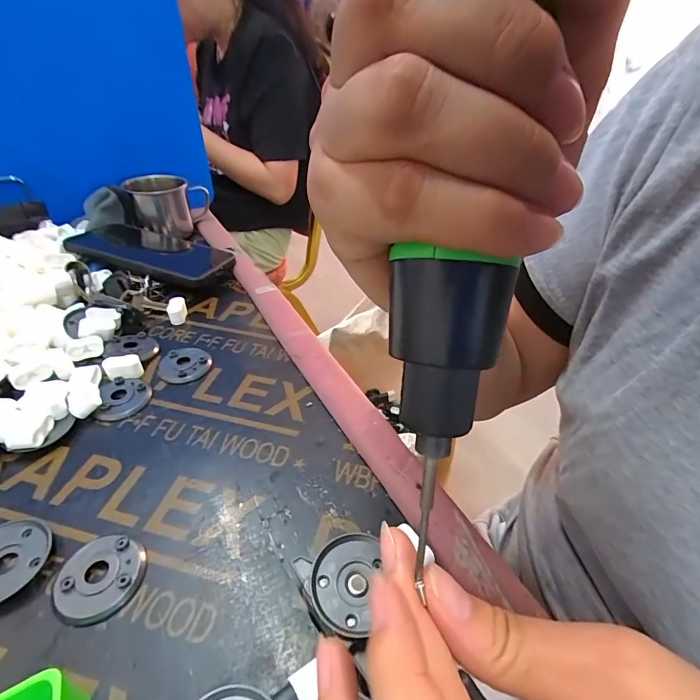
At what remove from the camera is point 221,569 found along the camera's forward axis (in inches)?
8.10

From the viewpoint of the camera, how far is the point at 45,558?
204mm

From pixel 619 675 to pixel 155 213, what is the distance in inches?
22.40

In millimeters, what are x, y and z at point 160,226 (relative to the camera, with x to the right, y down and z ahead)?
(-250, -163, 516)

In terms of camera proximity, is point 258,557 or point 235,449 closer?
point 258,557

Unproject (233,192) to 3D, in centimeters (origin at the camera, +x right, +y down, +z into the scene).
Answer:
(-26.4, -35.7, 88.7)

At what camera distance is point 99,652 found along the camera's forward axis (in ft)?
0.583

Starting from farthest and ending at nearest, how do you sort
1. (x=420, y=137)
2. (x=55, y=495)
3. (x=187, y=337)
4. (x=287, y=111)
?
(x=287, y=111)
(x=187, y=337)
(x=55, y=495)
(x=420, y=137)

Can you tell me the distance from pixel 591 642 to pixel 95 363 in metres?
0.352

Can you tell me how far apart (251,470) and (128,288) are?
0.786 feet

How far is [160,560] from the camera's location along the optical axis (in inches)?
8.21

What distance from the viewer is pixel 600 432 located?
0.193 metres

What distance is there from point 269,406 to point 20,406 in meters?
0.168

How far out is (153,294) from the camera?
1.312 ft

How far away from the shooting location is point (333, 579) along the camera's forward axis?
0.180 m

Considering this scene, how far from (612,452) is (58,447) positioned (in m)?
0.327

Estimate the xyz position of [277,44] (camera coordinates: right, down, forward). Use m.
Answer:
(-0.156, -0.653, 0.834)

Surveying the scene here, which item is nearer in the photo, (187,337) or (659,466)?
(659,466)

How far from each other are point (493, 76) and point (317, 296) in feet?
6.786

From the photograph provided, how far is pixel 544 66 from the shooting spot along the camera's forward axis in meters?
0.076

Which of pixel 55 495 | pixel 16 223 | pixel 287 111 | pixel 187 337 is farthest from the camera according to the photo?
pixel 287 111

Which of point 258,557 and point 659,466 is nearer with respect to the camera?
point 659,466

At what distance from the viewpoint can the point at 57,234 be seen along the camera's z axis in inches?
17.00
